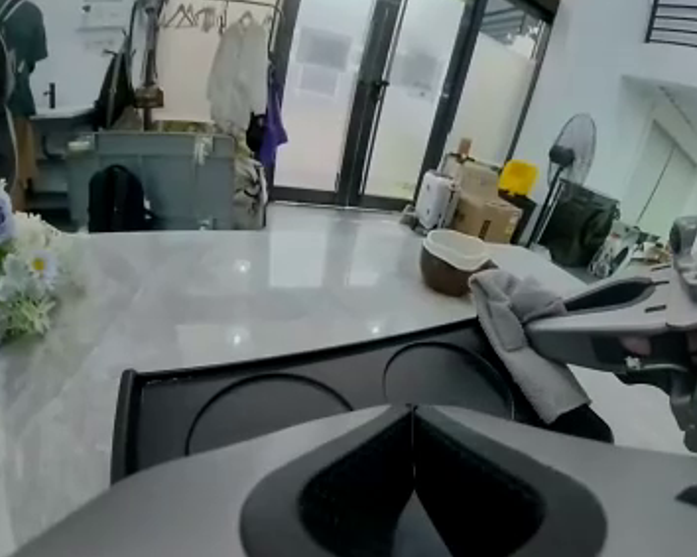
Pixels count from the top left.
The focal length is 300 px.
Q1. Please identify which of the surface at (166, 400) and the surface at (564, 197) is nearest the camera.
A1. surface at (166, 400)

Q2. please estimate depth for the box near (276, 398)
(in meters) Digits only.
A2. 0.15

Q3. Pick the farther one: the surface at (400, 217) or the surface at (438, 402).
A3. surface at (400, 217)

